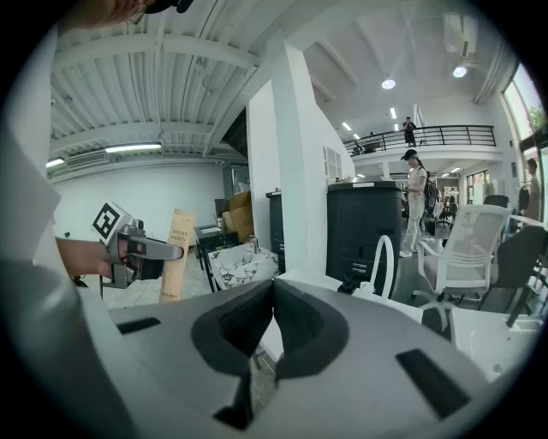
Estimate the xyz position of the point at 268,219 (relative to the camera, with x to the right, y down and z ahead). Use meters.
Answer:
(-0.071, 0.014, 1.716)

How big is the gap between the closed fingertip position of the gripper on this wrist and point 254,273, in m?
0.862

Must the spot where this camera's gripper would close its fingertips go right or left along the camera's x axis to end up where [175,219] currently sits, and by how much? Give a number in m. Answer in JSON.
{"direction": "left", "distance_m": 0.196}

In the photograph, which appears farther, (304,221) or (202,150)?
(202,150)

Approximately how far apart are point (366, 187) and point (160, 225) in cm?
440.3

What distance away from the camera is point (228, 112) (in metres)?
1.616

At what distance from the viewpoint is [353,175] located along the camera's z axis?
362.6 centimetres

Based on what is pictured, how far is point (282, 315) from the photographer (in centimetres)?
9.4

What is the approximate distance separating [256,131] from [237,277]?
1713 mm

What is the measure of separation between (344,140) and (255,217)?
5.419 metres

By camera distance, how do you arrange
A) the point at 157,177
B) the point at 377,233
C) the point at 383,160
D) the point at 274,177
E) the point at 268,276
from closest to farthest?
1. the point at 377,233
2. the point at 268,276
3. the point at 274,177
4. the point at 157,177
5. the point at 383,160

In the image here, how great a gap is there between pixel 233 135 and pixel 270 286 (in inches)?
118.61

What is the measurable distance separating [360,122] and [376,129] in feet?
2.415

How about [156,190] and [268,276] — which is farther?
[156,190]

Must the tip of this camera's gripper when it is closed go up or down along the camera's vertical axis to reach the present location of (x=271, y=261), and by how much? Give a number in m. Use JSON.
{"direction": "down", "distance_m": 0.282}

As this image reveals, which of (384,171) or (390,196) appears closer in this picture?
(390,196)

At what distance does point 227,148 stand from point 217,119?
3.760ft

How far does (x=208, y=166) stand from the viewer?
146.57 inches

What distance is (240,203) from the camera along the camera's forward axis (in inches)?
67.35

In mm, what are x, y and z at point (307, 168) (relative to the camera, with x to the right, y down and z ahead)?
(198, -287, 710)

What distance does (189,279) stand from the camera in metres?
1.923

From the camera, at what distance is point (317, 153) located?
76.7cm

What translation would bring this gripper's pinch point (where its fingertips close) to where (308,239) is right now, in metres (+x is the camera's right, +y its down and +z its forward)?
(0.217, 0.077, 0.650)

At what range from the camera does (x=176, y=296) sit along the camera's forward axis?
0.644 feet

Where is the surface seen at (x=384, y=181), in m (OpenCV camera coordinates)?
(0.656, -0.217, 0.609)

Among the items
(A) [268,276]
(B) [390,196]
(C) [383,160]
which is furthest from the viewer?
(C) [383,160]

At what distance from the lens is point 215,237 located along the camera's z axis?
1541 mm
